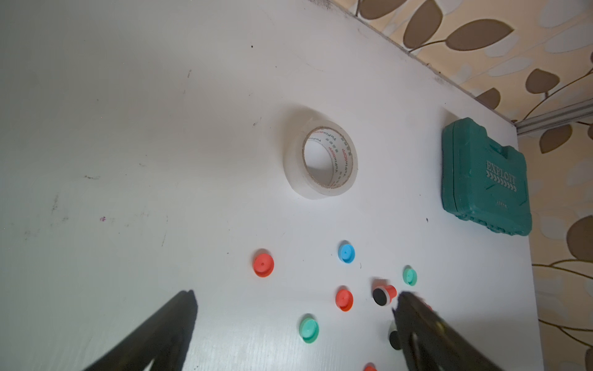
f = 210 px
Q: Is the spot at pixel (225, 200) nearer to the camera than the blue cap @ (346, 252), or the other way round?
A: The spot at pixel (225, 200).
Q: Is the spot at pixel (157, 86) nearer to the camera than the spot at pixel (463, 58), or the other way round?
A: The spot at pixel (157, 86).
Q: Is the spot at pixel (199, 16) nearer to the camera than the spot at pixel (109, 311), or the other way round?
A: The spot at pixel (109, 311).
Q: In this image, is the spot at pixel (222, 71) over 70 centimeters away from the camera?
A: No.
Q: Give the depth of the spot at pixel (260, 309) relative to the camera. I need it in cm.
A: Around 25.4 centimeters.
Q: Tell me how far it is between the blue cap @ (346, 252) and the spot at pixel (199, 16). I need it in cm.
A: Around 37.6 centimeters.
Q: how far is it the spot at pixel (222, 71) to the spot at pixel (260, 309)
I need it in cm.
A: Around 29.4 centimeters.
